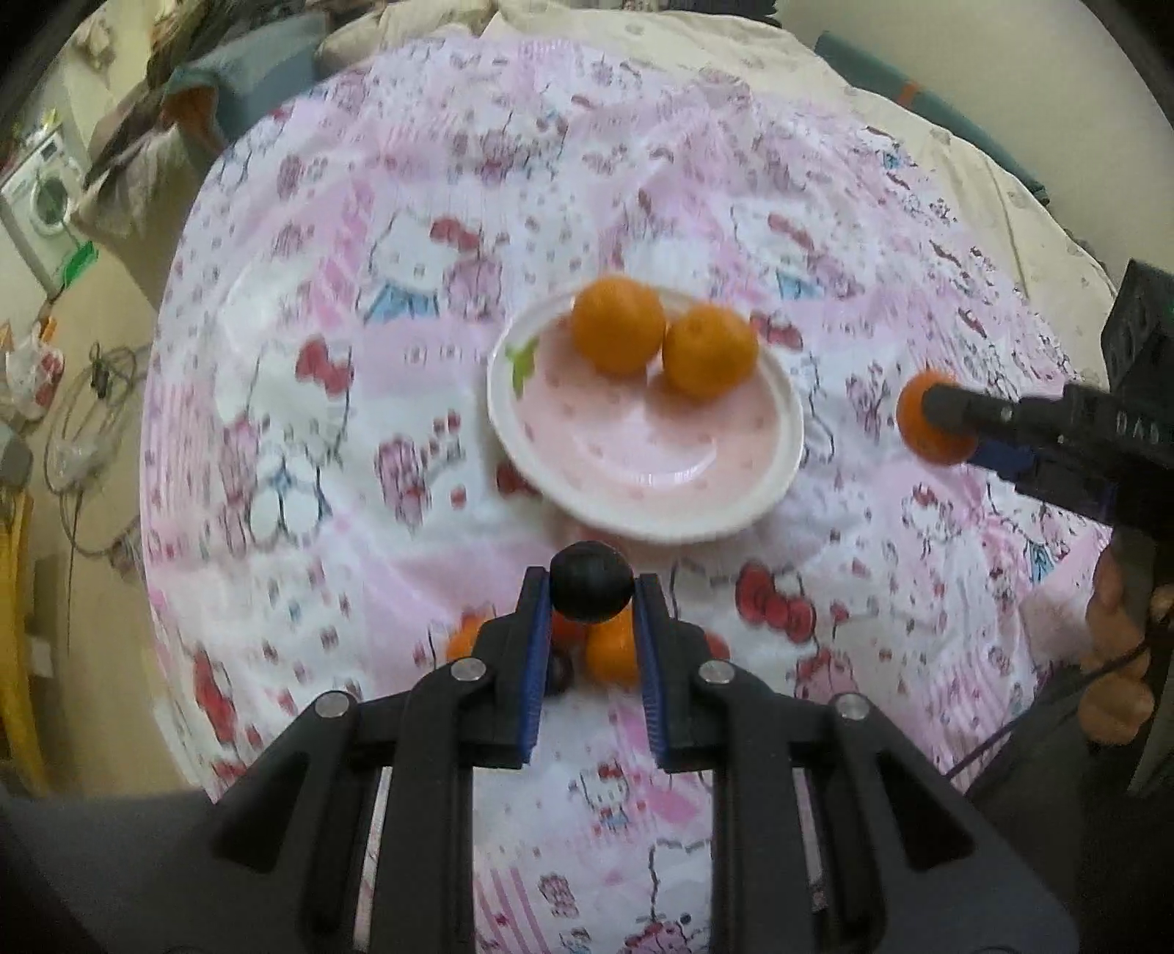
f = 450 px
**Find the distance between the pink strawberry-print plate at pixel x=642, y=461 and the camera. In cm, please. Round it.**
The depth is 27 cm.

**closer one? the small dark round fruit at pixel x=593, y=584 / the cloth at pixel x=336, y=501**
Going with the small dark round fruit.

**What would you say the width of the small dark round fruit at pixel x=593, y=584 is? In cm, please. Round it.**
Maybe 2 cm.

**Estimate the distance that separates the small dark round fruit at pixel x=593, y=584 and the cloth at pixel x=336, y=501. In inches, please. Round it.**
Straight line: 7 in.

